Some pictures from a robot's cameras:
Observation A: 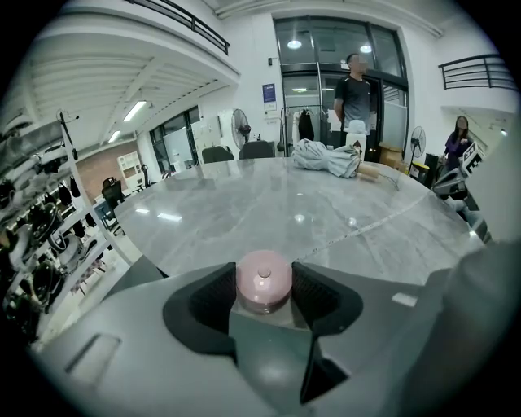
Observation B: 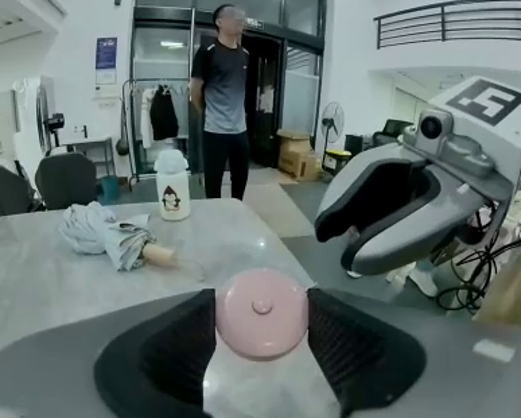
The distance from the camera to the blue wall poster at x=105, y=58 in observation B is 188.4 cm.
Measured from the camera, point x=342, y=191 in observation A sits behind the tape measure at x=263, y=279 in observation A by 15.7 cm.
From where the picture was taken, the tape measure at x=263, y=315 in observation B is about 9.1 cm away.
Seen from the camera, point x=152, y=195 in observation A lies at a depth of 37.8 cm.
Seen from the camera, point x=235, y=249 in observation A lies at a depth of 14.2 cm.
